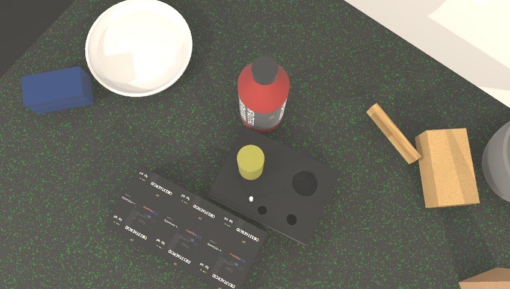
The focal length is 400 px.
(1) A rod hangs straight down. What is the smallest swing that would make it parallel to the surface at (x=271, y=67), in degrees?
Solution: ~90 degrees
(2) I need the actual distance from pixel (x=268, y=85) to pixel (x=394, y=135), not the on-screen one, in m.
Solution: ~0.219 m
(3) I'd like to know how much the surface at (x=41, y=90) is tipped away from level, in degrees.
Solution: ~0 degrees
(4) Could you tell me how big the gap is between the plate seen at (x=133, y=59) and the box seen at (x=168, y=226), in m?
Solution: ~0.108 m
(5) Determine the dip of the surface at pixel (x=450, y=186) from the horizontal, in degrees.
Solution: ~0 degrees
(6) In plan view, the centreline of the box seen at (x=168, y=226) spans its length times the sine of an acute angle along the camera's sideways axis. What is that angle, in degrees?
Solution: ~64 degrees
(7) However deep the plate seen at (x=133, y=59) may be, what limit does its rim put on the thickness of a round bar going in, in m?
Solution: ~0.152 m
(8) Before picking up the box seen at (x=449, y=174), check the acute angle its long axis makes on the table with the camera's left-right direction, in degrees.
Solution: ~87 degrees
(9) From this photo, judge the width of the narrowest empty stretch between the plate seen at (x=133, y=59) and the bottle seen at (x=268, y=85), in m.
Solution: ~0.097 m
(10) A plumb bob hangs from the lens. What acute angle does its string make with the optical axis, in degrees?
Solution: ~13 degrees
